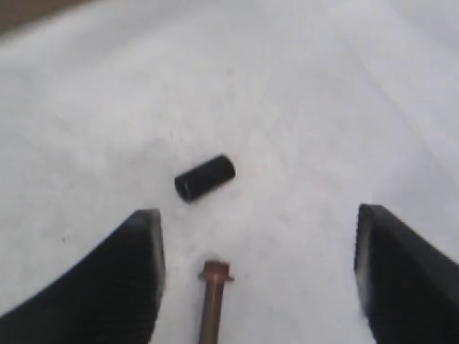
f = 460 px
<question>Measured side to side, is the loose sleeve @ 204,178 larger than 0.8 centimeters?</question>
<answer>yes</answer>
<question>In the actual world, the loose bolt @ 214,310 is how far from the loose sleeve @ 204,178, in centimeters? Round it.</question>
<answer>8 centimeters</answer>
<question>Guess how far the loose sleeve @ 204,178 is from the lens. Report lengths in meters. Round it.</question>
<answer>0.30 meters</answer>
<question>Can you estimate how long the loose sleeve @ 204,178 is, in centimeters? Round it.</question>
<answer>4 centimeters</answer>
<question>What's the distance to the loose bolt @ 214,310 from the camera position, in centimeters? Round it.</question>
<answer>26 centimeters</answer>
